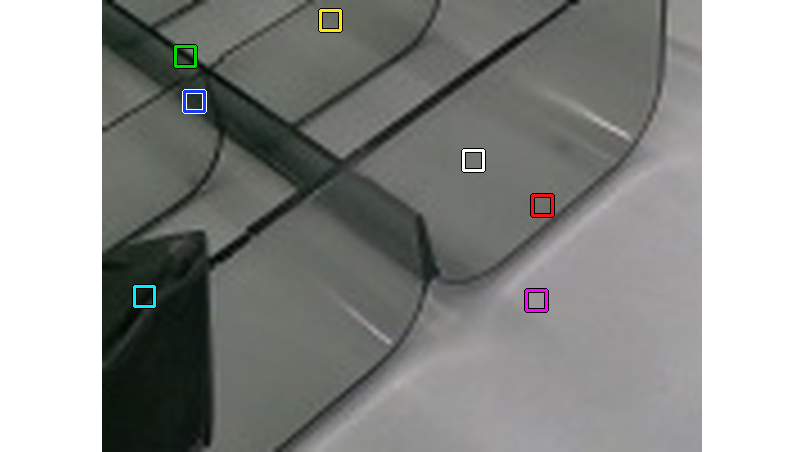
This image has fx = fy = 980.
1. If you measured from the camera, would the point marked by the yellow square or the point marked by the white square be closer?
It's the point marked by the white square.
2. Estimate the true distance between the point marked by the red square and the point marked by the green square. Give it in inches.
About 2.9 in.
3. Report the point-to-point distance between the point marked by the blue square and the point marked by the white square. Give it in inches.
That's roughly 2.9 in.
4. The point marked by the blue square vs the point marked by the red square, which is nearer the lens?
The point marked by the red square is nearer.
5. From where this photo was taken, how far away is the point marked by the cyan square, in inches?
3.3 in from the camera.
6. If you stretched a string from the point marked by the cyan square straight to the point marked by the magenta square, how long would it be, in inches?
I'd say 3.9 in.
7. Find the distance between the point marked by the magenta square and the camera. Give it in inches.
About 6.7 in from the camera.
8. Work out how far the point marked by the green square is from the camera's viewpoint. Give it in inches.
About 7.5 in from the camera.
